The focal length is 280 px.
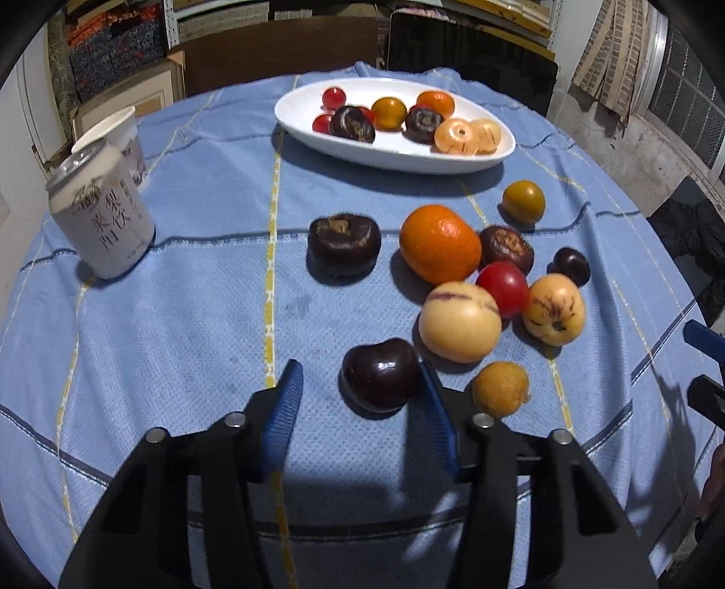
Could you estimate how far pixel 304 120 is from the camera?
25.4 cm

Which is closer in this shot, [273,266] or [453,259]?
[453,259]

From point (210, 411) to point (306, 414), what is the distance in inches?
1.86

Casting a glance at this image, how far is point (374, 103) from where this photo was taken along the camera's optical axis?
23.4 cm

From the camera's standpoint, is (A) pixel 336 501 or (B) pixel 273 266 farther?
(B) pixel 273 266

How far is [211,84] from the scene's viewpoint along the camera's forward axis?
2.572 ft

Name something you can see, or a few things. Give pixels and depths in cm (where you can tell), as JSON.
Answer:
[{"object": "dark round fruit", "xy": [344, 243], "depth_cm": 14.0}, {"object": "white oval plate", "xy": [394, 154], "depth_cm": 17.6}, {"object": "white drink can", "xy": [102, 218]}, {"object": "red tomato", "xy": [503, 288], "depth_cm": 12.9}, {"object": "paper cup", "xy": [120, 138]}, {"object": "dark plum", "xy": [380, 375], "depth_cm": 10.5}]

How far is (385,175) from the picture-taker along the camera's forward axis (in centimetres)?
21.4

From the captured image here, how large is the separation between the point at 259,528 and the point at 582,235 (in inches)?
12.83

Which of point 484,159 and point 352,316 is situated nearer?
point 352,316

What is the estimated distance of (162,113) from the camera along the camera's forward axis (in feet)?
1.115

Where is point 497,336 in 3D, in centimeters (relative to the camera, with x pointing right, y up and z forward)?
(6.6, -1.8, 11.9)

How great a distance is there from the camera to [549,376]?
0.130 meters

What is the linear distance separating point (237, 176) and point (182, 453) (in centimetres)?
21.4

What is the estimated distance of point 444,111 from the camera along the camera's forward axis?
260 mm

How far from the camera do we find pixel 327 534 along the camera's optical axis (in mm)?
87

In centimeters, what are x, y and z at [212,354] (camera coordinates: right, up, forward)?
(-7.5, -2.8, 12.7)

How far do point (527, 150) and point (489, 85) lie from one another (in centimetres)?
113.9
